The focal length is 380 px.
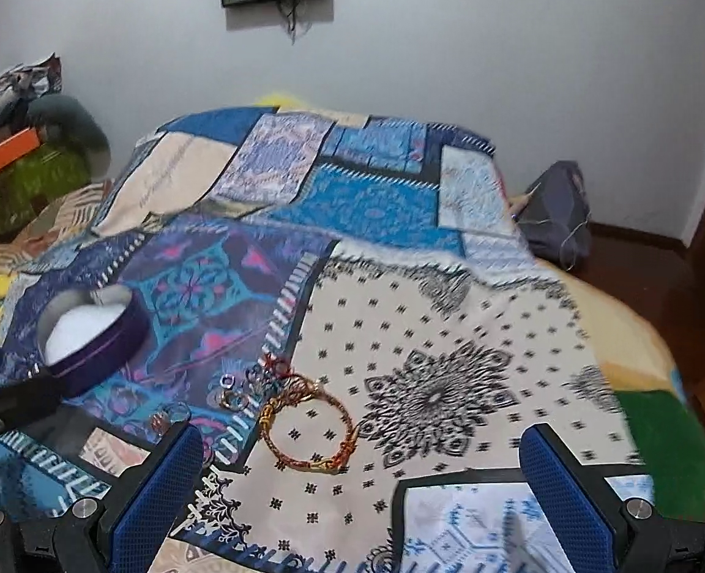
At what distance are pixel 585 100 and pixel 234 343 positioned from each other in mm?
1601

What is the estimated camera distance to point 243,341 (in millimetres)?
268

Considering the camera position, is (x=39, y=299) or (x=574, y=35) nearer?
(x=39, y=299)

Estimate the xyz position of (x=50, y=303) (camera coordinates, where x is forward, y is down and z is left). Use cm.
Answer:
(25.2, 0.7, 26.3)

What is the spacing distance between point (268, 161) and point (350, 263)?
0.425 m

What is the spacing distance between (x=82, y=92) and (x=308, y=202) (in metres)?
1.591

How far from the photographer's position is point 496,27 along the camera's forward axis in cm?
108.3

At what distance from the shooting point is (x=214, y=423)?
21.9cm

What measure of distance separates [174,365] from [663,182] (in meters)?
2.030

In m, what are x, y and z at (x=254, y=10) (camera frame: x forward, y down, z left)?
(1.109, -1.051, 0.365)

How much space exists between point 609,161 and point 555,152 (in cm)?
28.3

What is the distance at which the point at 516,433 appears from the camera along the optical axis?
0.160 metres

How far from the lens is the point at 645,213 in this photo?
1.440 m

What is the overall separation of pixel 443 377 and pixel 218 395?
5.94 inches

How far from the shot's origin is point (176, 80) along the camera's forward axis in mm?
1278

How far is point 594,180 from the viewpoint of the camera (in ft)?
4.585

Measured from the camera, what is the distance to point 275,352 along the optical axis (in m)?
0.264

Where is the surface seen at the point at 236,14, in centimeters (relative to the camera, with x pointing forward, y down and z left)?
(111.9, -104.7, 43.8)

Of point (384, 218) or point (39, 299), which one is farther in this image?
point (384, 218)

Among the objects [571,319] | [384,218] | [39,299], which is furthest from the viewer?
[384,218]

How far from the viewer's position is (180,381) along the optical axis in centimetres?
24.2

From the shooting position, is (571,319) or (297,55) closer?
(571,319)

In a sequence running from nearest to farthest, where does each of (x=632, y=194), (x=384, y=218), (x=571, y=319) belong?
1. (x=571, y=319)
2. (x=384, y=218)
3. (x=632, y=194)
